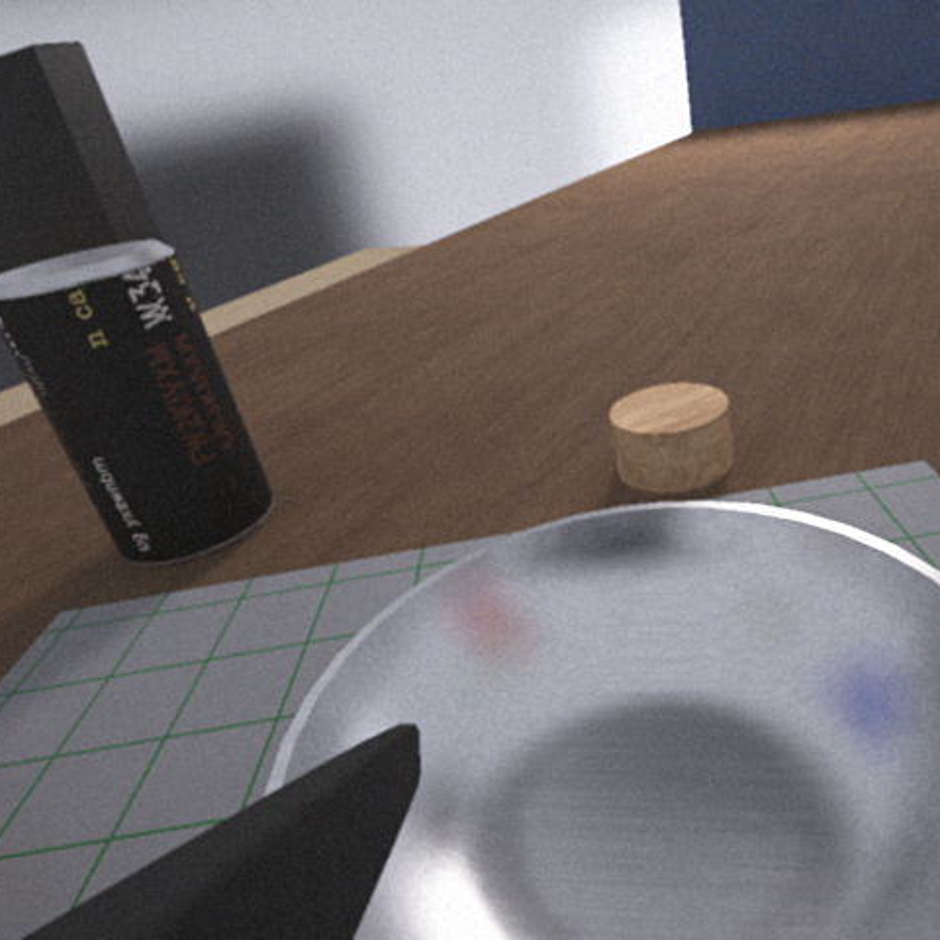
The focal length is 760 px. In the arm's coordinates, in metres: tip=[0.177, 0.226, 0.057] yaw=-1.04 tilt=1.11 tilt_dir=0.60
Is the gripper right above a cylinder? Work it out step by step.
Cylinder: at (672, 437)
Where the gripper would land if lowered vertically: (709, 935)
Gap right in the picture ≈ 0.005 m, ignoring height (the point only appears left of the landing spot because of the viewpoint)
Gap up in the picture ≈ 0.179 m
Picture right, in the arm's axes = (cos(yaw), sin(yaw)) = (cos(-1.04), sin(-1.04)) = (0.506, -0.862)
Picture up, in the arm's axes = (-sin(yaw), cos(yaw)) = (0.862, 0.506)
Move = gap right × picture right + gap up × picture up = 0.005 × (0.506, -0.862) + 0.179 × (0.862, 0.506) = (0.157, 0.086) m
New position = tip + move = (0.177, 0.226) + (0.157, 0.086) = (0.334, 0.312) m
Length of the move = √(0.157² + 0.086²) = 0.179 m
Lined up (within 0.02 m)? 0.179 ≥ 0.02, so no
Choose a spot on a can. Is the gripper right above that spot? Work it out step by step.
Can: at (136, 398)
Where the gripper would land if lowered vertically: (709, 935)
Gap right in the picture ≈ -0.191 m
Gap up in the picture ≈ 0.169 m
Picture right, in the arm's axes = (cos(yaw), sin(yaw)) = (cos(-1.04), sin(-1.04)) = (0.506, -0.862)
Picture up, in the arm's axes = (-sin(yaw), cos(yaw)) = (0.862, 0.506)
Move = gap right × picture right + gap up × picture up = -0.191 × (0.506, -0.862) + 0.169 × (0.862, 0.506) = (0.049, 0.250) m
New position = tip + move = (0.177, 0.226) + (0.049, 0.250) = (0.226, 0.476) m
Length of the move = √(0.049² + 0.250²) = 0.255 m
Lined up (within 0.02 m)? 0.255 ≥ 0.02, so no
